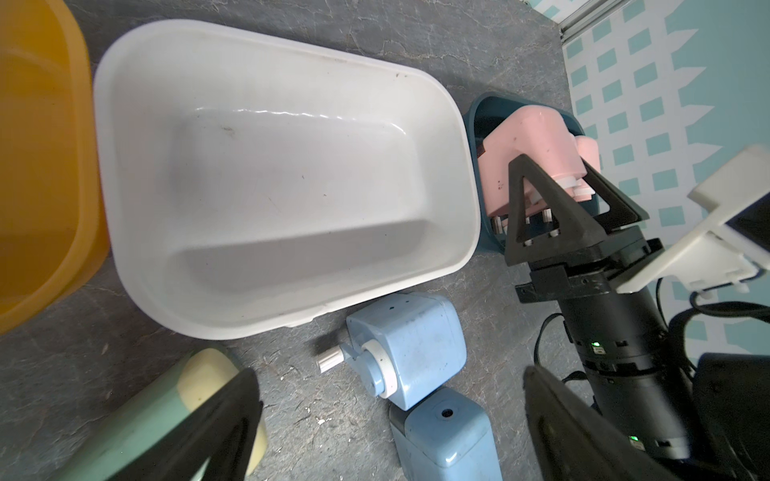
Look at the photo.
Input: Which way, left or right, should a helper shove the green sharpener, as seen by the camera, so the gap between it and the gripper shrinks?
Output: Right.
Input: If someone looks at this photo as it is, which side, right or left, should they search for the green sharpener?
Output: Left.
Input: With x growing to the right, is centre_x minus the empty white box near column 125, row 233's x less than zero?
Output: No.
